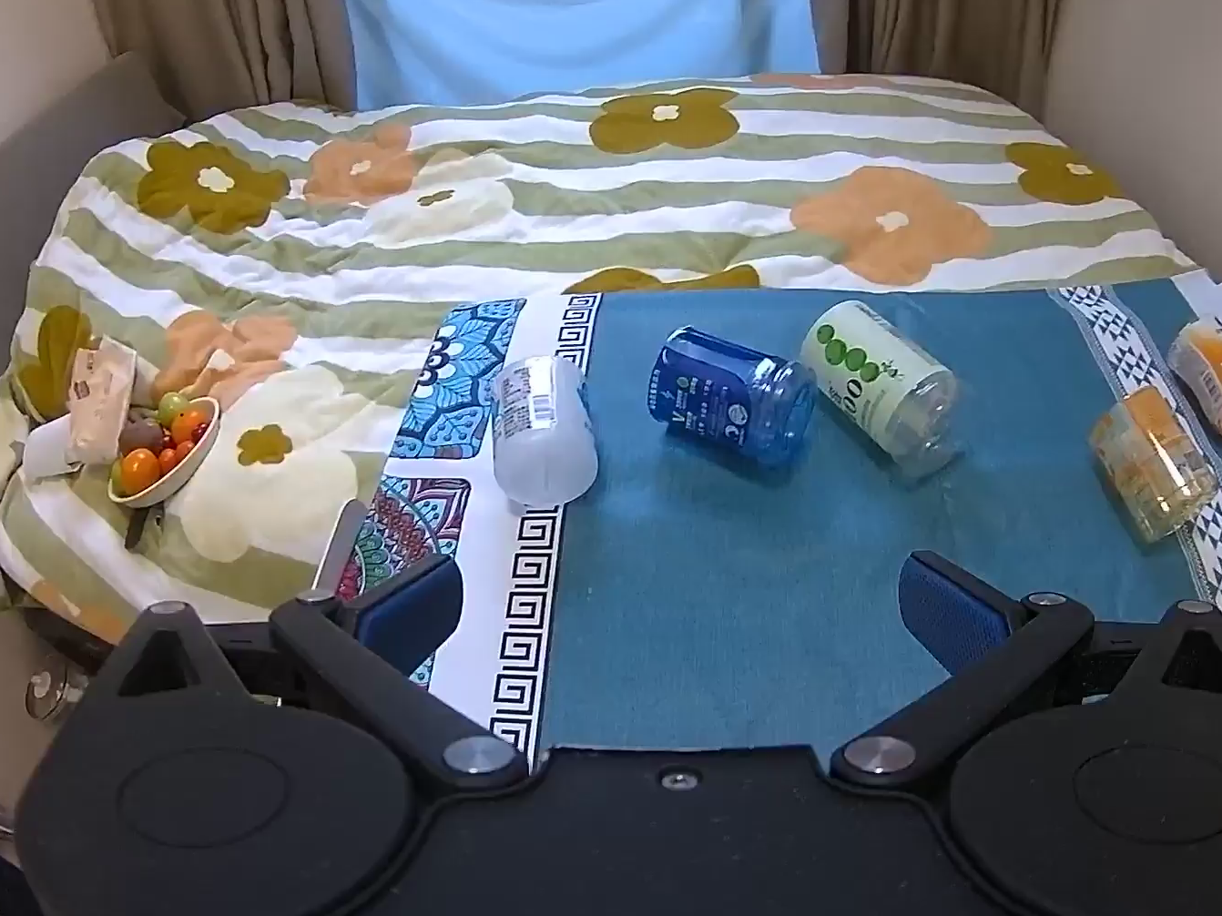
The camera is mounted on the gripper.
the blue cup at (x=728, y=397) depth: 0.387 metres
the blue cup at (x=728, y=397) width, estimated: 0.064 metres
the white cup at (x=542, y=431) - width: 0.057 metres
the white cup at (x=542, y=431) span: 0.094 metres
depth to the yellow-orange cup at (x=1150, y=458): 0.334 metres
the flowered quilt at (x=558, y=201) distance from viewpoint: 1.006 metres
